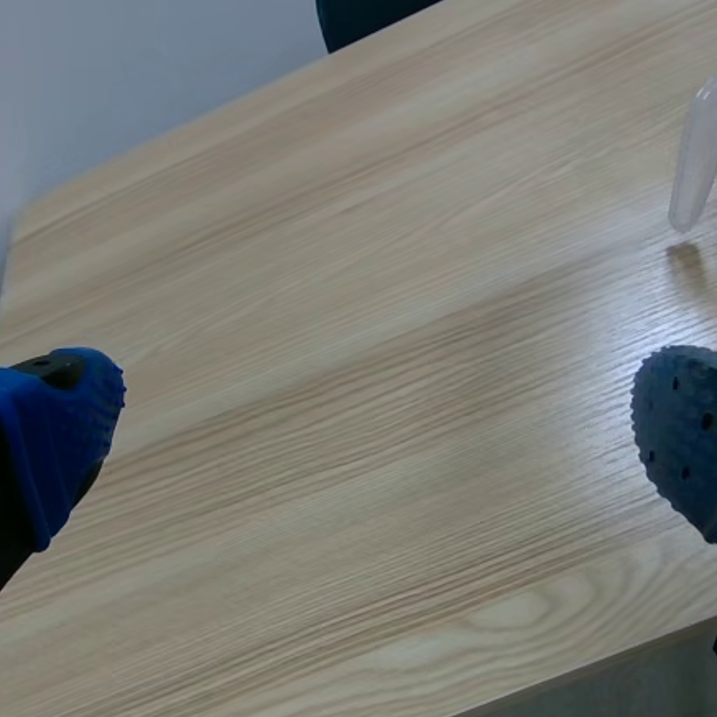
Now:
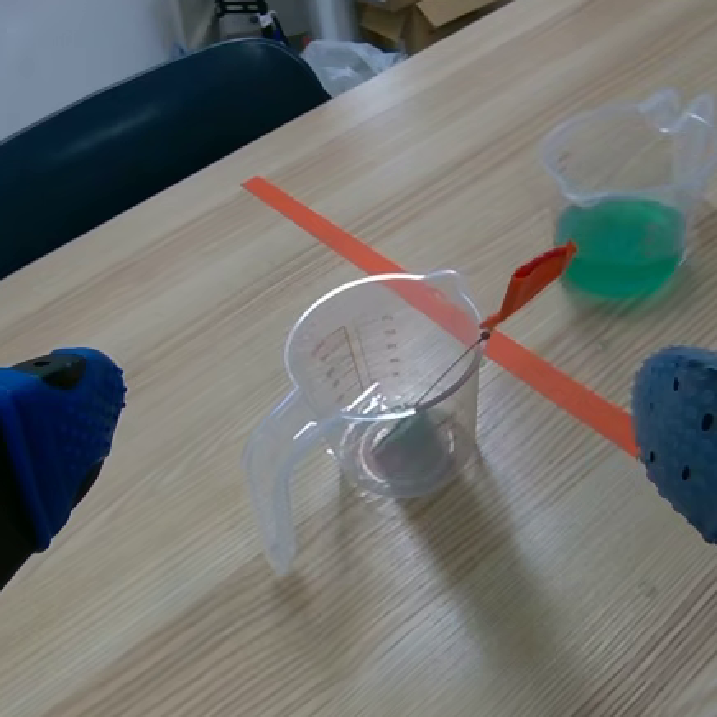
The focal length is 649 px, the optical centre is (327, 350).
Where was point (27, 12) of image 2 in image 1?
out of view
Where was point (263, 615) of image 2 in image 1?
[659, 265]
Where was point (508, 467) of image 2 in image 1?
out of view
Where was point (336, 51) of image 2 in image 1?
out of view
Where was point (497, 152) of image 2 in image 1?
out of view
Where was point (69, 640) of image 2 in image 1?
[478, 268]
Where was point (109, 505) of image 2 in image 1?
[505, 186]
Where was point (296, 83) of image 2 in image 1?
out of view
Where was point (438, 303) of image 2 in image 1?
out of view
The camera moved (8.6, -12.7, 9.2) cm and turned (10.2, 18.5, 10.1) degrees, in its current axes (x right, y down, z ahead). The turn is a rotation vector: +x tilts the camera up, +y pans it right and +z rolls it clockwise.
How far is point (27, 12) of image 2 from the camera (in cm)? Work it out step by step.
In image 1: out of view, so can't triangulate
Estimated depth ≈ 124.0 cm
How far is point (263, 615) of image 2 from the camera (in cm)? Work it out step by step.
In image 1: (659, 265)
Lens distortion: small
Without the rotation = (659, 265) rotated by (-10.2, -18.5, -10.1) degrees = (415, 351)
Parallax in y = 351 - 615 = -264 px
Pixels from centre = 351 - 350 = 1 px
Depth = (focal length × move down - pixels from centre × move ahead) / parallax = (649 × (-12.7) - 1 × 9.2) / (-264) = (-8242.3 - 9.2) / (-264) = -8251.5 / (-264) = 31.3 cm
